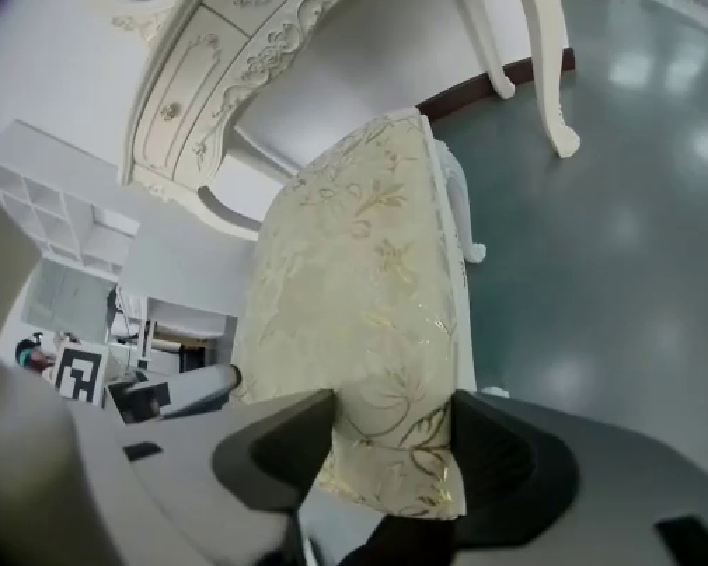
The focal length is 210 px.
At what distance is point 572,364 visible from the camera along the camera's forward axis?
28.6 cm

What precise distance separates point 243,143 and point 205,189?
293mm

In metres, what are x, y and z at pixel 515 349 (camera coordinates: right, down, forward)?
(0.367, 0.155, 0.386)

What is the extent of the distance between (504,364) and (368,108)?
102.4cm

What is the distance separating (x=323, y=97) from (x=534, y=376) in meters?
1.136

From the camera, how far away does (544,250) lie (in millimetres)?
386

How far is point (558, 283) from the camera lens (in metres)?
0.349

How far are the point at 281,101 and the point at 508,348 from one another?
44.38 inches

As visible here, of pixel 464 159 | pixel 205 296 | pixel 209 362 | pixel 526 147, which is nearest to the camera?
pixel 526 147

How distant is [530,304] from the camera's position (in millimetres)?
385

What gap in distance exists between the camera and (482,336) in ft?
1.475

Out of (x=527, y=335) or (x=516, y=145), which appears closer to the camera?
(x=527, y=335)

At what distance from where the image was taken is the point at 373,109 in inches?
28.88

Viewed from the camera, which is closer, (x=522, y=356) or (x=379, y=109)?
(x=522, y=356)

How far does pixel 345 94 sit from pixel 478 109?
53.4cm

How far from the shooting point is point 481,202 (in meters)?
0.536

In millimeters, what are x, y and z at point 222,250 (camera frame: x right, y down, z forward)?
(-897, -222, 1332)

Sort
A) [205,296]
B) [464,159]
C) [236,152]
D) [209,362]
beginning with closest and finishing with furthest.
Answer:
1. [464,159]
2. [236,152]
3. [205,296]
4. [209,362]

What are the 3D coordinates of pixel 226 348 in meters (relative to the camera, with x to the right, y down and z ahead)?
(-1.097, 0.545, 1.648)

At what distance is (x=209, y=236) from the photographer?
128.3cm

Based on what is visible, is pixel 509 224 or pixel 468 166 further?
pixel 468 166

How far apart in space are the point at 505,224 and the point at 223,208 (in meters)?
0.893

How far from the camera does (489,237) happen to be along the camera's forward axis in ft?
1.631
